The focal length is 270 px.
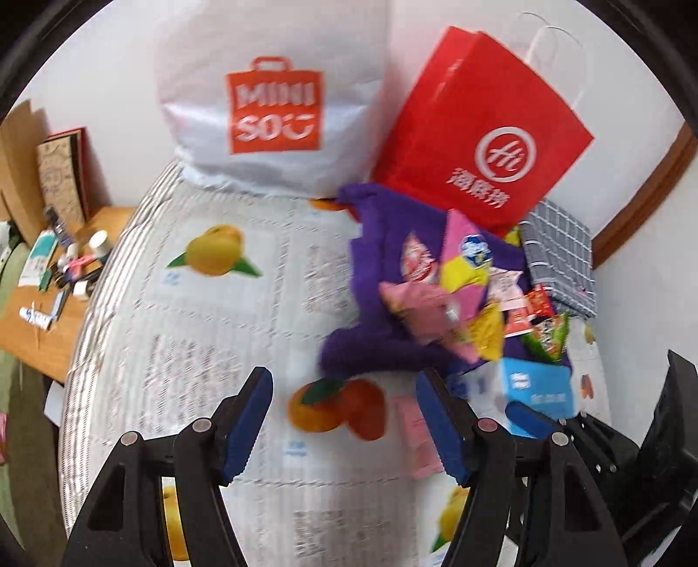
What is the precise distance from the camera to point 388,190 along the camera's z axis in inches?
12.19

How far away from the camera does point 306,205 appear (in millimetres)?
300

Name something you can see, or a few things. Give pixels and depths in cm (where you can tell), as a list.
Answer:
- blue box (537,388): 20.4 cm
- wooden side table (28,343)
- white Miniso bag (271,100): 18.6 cm
- grey checked cloth (563,257): 41.3 cm
- red paper bag (484,135): 23.3 cm
- pink packet (415,432): 20.2 cm

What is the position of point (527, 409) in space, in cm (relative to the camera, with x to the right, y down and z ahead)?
(13.5, 7.9, 15.4)

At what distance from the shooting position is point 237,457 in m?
0.07

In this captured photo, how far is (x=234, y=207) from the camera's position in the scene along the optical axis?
10.41 inches

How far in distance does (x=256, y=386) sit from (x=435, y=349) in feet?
0.52

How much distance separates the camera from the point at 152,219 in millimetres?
223

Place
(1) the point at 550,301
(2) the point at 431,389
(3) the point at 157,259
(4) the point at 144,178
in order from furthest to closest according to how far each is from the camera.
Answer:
(4) the point at 144,178
(1) the point at 550,301
(3) the point at 157,259
(2) the point at 431,389

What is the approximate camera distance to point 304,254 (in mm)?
263

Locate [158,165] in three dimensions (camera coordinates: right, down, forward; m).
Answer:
(-0.339, -0.250, 0.352)

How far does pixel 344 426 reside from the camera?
7.69 inches

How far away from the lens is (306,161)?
24.3 cm

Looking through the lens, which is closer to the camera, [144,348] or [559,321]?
[144,348]

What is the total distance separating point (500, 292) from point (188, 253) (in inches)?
14.36

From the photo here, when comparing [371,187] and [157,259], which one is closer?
[157,259]

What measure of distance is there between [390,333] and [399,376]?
5.3 centimetres

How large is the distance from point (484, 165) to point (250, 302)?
1.017 feet
